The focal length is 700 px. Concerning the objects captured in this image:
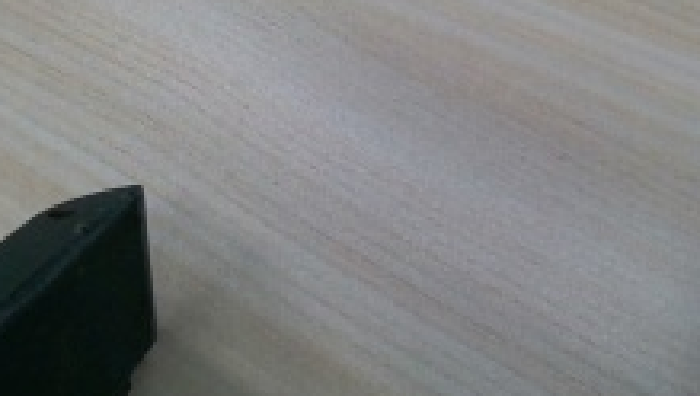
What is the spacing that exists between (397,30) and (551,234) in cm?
4.6

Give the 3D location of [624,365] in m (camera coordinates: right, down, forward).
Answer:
(0.039, 0.024, 0.097)

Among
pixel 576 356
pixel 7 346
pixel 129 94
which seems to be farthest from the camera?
pixel 129 94

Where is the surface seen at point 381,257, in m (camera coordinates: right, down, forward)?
(0.005, 0.009, 0.106)

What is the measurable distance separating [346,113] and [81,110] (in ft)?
0.149

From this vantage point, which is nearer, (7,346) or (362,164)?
(7,346)

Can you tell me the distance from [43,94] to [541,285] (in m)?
0.090

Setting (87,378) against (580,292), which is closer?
(87,378)

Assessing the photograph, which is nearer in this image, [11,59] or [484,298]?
[484,298]

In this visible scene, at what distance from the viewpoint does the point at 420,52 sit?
0.121m

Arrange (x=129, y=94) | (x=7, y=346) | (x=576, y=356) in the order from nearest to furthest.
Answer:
(x=7, y=346) < (x=576, y=356) < (x=129, y=94)

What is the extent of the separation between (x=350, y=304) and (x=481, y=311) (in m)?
0.019

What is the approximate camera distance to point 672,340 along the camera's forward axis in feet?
0.320

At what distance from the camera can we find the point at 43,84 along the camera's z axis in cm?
12.4

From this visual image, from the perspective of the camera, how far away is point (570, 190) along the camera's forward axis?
0.108m

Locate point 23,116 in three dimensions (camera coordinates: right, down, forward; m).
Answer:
(-0.055, -0.014, 0.121)

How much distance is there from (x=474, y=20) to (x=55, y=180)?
7.6 cm

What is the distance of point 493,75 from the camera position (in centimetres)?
11.8

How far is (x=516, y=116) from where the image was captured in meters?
0.114

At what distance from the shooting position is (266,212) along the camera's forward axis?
0.111 metres

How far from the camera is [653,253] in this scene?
0.103 m

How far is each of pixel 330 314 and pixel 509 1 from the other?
65 mm

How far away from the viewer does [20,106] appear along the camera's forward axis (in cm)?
12.2
